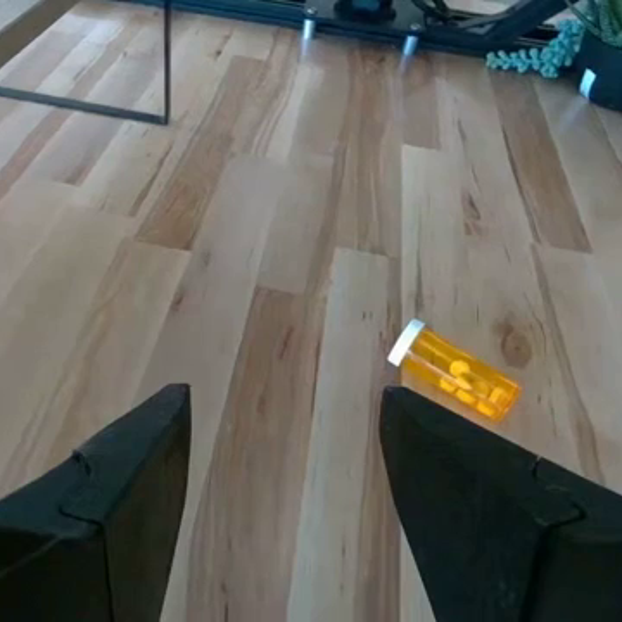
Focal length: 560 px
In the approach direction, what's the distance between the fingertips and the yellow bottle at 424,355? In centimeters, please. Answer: Around 17.6 cm to go.
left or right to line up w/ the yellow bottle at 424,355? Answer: That's right.
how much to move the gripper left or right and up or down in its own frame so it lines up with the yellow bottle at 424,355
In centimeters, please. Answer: You'd move 8.4 cm to the right and 6.5 cm down.
